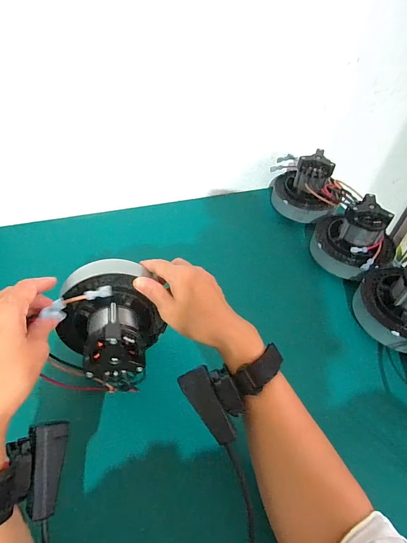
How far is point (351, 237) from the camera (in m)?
0.469
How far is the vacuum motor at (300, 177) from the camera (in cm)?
61.0
